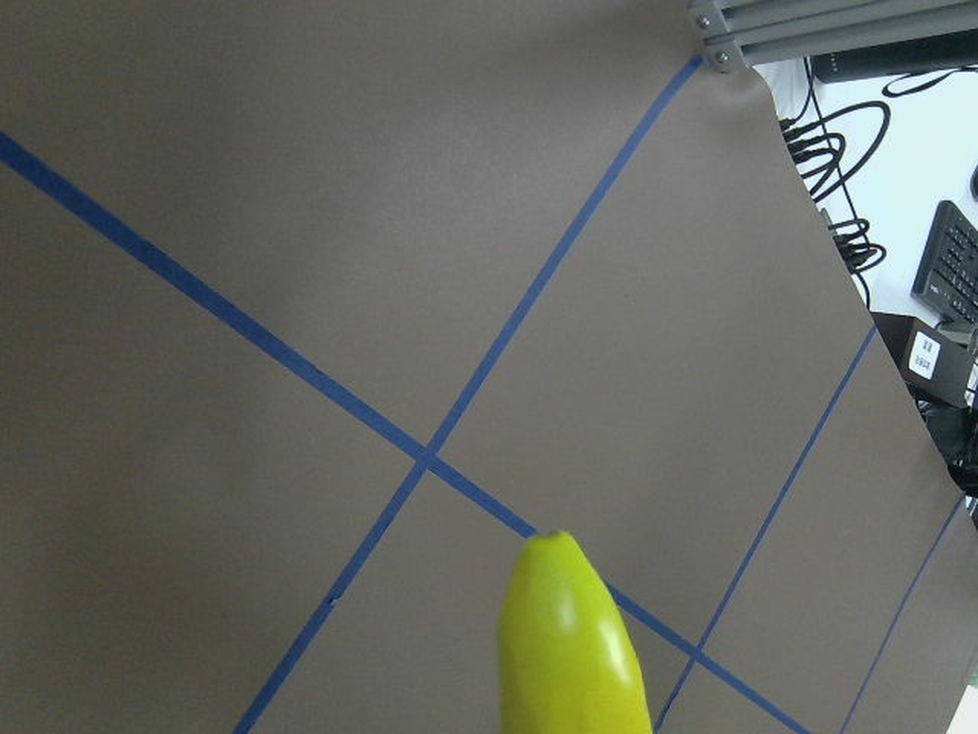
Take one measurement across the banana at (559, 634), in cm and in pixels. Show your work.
True size ~ 3.2 cm
Edge pixels: (499, 637), (625, 631)
Size in pixels = sqrt((625 - 499)**2 + (637 - 631)**2) = 126 px
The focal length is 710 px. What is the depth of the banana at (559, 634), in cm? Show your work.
Depth = focal length * true size / size in pixels = 710 * 3.2 / 126 = 18.0 cm
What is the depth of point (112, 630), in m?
0.361
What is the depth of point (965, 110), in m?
1.022
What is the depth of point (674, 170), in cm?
53.9
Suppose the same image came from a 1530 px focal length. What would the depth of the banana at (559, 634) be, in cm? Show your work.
Depth = focal length * true size / size in pixels = 1530 * 3.2 / 126 = 38.9 cm
